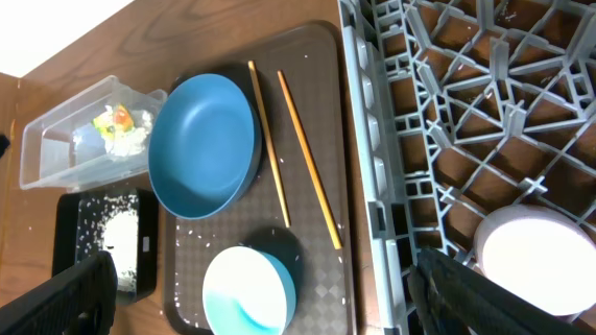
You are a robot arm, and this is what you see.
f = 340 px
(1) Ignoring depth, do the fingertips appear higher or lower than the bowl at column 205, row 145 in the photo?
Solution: lower
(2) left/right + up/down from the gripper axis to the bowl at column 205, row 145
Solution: 8.4 cm left, 13.0 cm down
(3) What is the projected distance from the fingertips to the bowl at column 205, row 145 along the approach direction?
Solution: 40.3 cm
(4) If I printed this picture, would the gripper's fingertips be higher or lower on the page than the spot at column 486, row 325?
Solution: higher
